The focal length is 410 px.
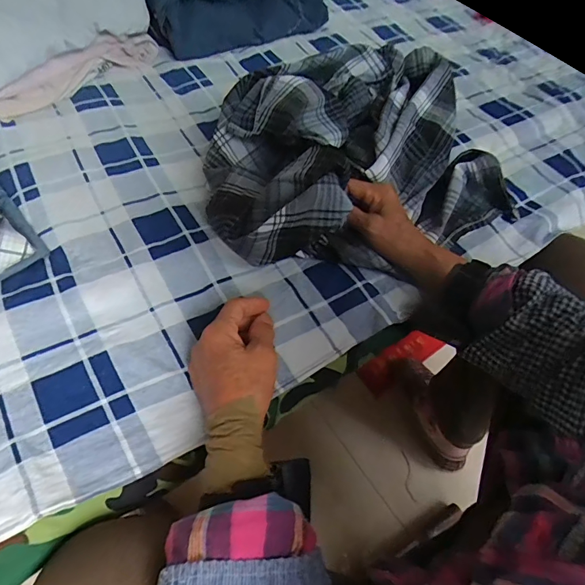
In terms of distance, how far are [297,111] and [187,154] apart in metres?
0.170

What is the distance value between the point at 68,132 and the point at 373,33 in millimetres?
660

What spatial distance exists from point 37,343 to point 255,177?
10.95 inches

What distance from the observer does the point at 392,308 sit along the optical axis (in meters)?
0.474

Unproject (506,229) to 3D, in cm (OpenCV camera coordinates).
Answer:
(28.6, -8.4, 54.5)

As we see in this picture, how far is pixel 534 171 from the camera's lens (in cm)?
60.4

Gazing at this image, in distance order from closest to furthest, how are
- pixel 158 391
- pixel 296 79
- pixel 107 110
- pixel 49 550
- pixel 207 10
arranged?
pixel 49 550 → pixel 158 391 → pixel 296 79 → pixel 107 110 → pixel 207 10

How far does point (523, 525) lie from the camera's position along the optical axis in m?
0.296

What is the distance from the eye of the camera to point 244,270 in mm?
462

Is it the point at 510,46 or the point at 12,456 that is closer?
the point at 12,456

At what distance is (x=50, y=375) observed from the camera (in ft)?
1.229

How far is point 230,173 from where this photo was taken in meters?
0.472

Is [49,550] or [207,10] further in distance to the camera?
[207,10]

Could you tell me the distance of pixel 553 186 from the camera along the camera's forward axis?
59.2cm

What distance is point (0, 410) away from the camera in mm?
350

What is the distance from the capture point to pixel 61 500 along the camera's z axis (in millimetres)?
312

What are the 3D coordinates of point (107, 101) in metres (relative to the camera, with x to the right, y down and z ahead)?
(-0.289, -0.298, 0.639)

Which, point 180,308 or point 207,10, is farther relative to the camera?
point 207,10

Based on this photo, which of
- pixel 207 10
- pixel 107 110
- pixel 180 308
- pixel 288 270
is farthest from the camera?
pixel 207 10

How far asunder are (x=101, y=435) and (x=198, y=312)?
145 mm

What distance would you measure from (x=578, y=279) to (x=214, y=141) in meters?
0.534

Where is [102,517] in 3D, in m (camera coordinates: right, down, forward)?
(-0.152, 0.180, 0.327)

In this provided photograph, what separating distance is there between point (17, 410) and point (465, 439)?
2.328 feet
